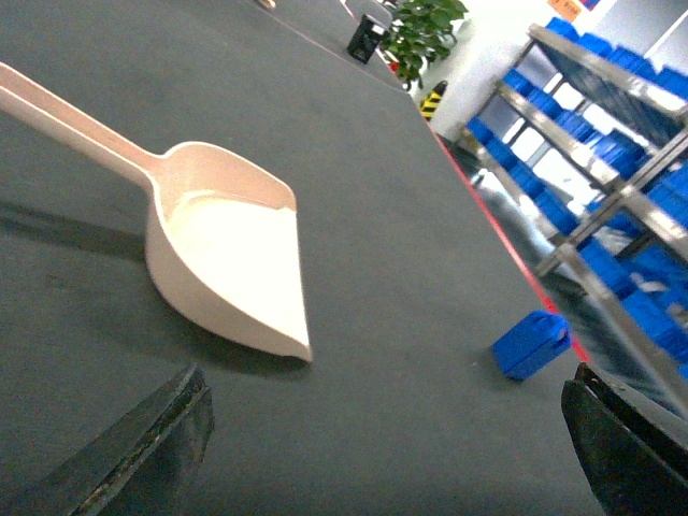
Verify: the point at <485, 243> has smaller depth from the camera than the point at <248, 307>. Answer yes or no. No
What distance separates the point at <357, 163> from the camera? No need to be exact. 83 cm
Between the point at <340, 172> and the point at <239, 204>, what's the distance? No need to be exact. 29 cm
Which object, the point at <239, 204> or the point at <188, 165>, has more distance to the camera? The point at <239, 204>
closest to cam between the point at <340, 172> and the point at <398, 454>? The point at <398, 454>
How far apart, point to point, are the point at <188, 165> and the point at <485, 243>? No need to be exact. 64 cm
